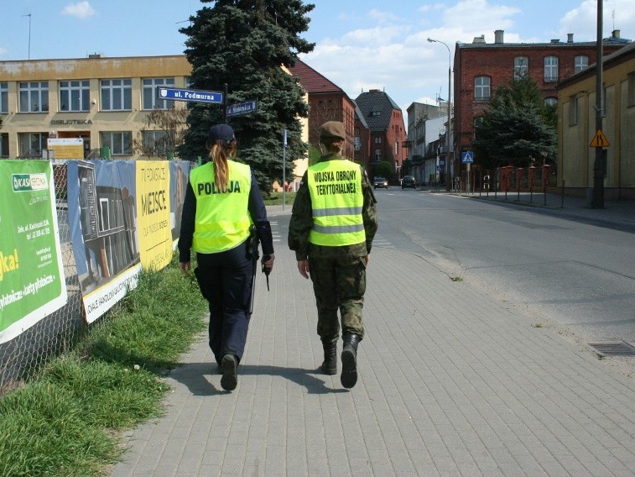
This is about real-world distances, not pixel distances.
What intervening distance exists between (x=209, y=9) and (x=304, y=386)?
29.5 meters

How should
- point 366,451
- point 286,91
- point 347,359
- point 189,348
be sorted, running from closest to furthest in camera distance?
1. point 366,451
2. point 347,359
3. point 189,348
4. point 286,91

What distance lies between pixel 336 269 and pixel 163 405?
155cm

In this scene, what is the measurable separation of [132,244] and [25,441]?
479cm

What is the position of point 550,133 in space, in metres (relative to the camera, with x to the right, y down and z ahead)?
(17.56, -7.93, 56.47)

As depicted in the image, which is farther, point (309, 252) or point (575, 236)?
point (575, 236)

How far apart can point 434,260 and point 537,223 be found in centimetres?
914

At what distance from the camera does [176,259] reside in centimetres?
1222

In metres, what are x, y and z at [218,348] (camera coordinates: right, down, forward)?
(-0.76, 0.84, 5.78)

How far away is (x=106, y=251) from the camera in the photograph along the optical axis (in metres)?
7.20

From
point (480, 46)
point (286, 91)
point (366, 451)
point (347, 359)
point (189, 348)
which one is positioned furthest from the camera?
point (480, 46)

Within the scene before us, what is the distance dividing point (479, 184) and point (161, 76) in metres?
26.6

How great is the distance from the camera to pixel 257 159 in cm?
3197

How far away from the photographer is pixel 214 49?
32.5 m

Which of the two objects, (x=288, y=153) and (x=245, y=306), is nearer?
(x=245, y=306)

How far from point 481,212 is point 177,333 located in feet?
73.9

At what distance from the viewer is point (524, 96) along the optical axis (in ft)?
191

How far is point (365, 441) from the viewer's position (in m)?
4.40

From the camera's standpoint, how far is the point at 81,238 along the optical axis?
21.2ft

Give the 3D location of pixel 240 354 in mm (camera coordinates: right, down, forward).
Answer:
(-556, 837, 5433)

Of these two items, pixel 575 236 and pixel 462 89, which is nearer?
pixel 575 236

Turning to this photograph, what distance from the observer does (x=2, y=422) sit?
13.2ft

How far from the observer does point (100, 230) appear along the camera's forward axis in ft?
23.2
